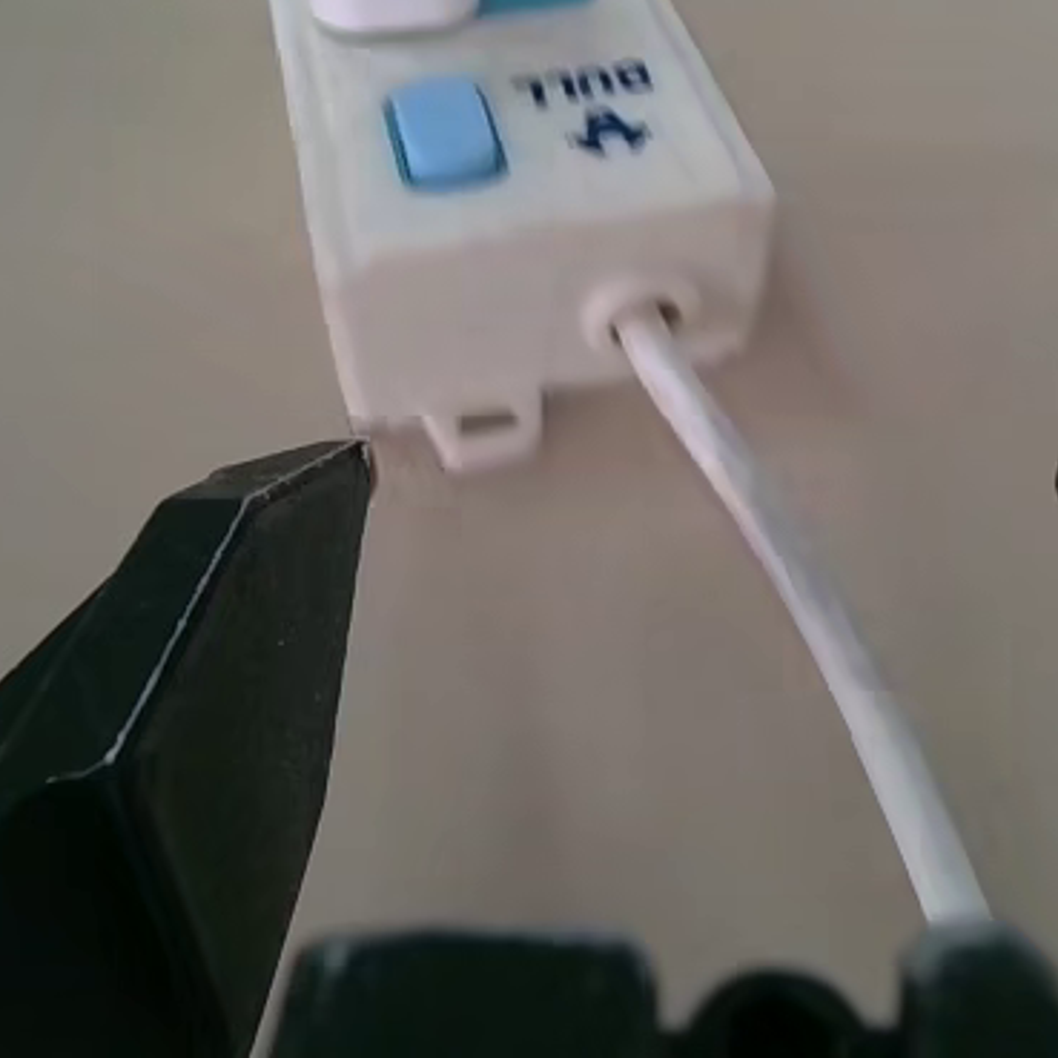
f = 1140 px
In this image, is the blue switch at [445, 139] narrower than 3 centimeters?
yes
what is distance of the blue switch at [445, 139] to the camera
Round it.
about 15 centimeters
What distance separates the power strip at [526, 176] from the camera? Round it.
about 15 centimeters
